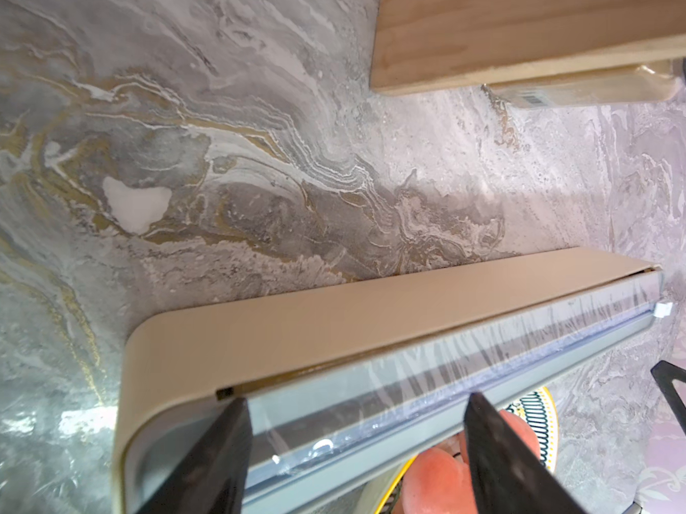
How far ahead of the fingertips is the plastic wrap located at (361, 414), measured along the gripper's pointing direction?

Approx. 1.3 cm.

In the gripper frame, what's the up/down move from the current aim to the plastic wrap?

Down 2.0 cm.

